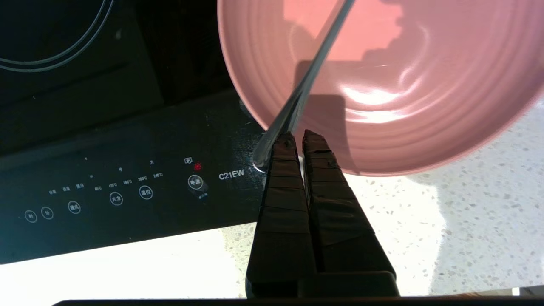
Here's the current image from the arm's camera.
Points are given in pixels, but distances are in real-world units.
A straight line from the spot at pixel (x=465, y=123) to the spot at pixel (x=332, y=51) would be 100 millimetres long.
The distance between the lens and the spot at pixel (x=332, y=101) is 203 millimetres.
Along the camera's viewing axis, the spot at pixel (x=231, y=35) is 174 millimetres out.
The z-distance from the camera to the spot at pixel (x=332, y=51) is 194 millimetres.
